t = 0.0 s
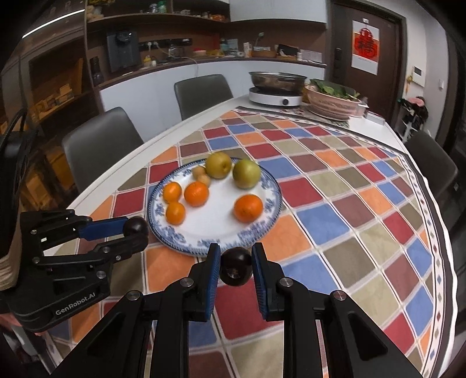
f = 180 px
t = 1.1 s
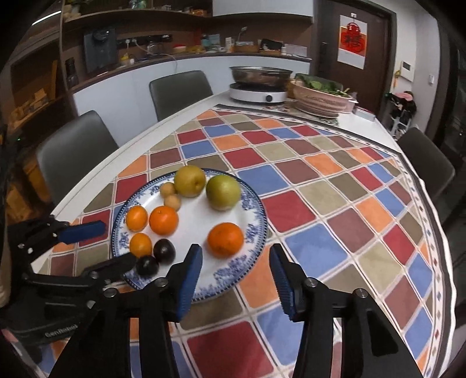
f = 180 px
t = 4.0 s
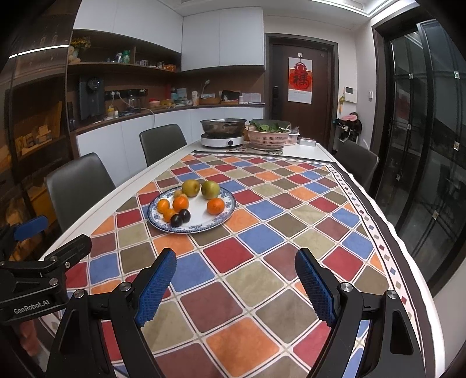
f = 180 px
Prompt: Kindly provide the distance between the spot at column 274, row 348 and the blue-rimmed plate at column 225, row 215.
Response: 11.1 inches

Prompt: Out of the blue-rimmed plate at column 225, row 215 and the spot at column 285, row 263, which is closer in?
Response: The spot at column 285, row 263

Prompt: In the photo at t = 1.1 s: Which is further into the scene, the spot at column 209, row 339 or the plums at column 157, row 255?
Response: The plums at column 157, row 255

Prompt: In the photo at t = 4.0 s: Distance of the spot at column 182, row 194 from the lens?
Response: 17.6 inches

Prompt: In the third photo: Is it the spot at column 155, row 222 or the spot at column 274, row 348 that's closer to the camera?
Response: The spot at column 274, row 348

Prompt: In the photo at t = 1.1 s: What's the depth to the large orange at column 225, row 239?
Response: 7.4 inches

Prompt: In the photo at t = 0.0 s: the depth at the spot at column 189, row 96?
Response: 30.9 inches

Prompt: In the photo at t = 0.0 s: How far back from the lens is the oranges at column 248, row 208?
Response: 9.4 inches

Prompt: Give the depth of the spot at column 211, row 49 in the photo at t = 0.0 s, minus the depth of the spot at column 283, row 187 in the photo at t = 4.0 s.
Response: 40.8 inches

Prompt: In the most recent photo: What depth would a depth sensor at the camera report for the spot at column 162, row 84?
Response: 74.0 inches

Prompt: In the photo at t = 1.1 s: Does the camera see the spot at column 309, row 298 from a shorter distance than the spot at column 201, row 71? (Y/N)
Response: Y

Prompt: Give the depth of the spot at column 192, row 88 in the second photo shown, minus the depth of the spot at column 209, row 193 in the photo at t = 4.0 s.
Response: 13.3 inches

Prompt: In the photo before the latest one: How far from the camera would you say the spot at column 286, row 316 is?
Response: 6.1 inches

